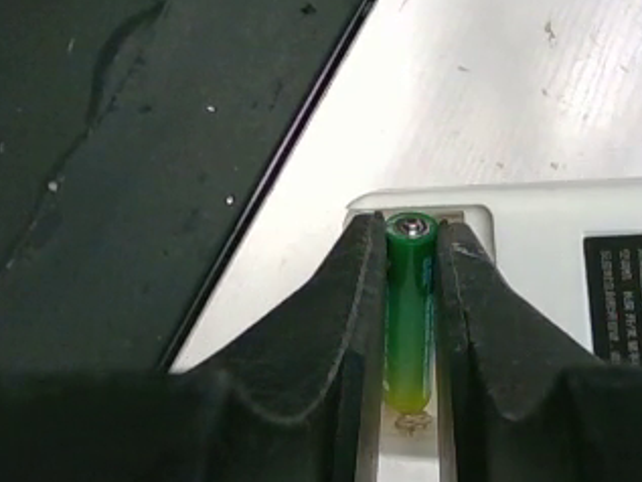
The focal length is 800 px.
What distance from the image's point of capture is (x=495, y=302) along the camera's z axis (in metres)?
0.102

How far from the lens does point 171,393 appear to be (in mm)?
35

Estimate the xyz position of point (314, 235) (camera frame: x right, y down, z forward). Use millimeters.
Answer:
(-2, -2, 296)

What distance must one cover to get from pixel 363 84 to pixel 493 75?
0.166 ft

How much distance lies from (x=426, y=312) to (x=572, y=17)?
207 mm

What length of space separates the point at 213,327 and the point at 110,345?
0.035 m

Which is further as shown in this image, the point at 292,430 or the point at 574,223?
the point at 574,223

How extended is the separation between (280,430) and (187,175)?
0.257 metres

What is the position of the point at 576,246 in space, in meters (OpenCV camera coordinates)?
(0.046, 0.001, 0.141)

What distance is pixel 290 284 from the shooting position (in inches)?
11.63

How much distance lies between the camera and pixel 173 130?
0.970 feet

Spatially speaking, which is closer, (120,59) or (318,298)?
(318,298)

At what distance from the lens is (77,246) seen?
0.963ft

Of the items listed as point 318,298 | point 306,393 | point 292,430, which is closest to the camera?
point 292,430

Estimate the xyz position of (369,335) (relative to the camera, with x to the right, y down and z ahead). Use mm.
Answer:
(6, 11, 97)

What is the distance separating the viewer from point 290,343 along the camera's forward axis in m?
0.091

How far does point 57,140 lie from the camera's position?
0.966 feet

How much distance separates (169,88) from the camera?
0.296 m

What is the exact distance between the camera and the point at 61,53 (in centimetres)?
29.5

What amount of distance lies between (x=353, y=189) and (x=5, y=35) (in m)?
0.137

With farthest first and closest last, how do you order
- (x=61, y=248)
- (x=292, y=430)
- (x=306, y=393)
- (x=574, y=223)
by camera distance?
1. (x=61, y=248)
2. (x=574, y=223)
3. (x=306, y=393)
4. (x=292, y=430)

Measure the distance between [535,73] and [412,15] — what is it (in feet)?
0.176

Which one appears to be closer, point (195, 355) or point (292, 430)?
point (292, 430)
